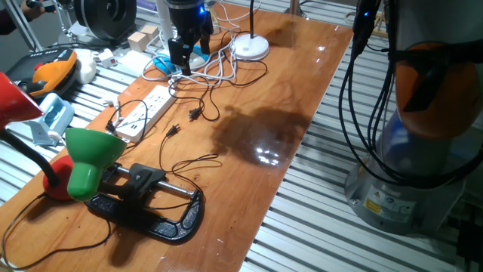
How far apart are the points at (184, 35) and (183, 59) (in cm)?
4.9
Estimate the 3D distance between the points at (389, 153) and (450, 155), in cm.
10.8
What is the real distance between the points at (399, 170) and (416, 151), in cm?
4.7
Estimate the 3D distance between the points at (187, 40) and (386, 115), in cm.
44.9
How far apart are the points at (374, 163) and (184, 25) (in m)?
0.486
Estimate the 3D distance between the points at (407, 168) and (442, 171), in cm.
6.5
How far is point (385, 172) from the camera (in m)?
0.690
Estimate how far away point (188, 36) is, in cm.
75.5
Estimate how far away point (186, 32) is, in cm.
74.4
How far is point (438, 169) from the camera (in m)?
0.653
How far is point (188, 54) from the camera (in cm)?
77.3
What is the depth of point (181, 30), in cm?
73.8
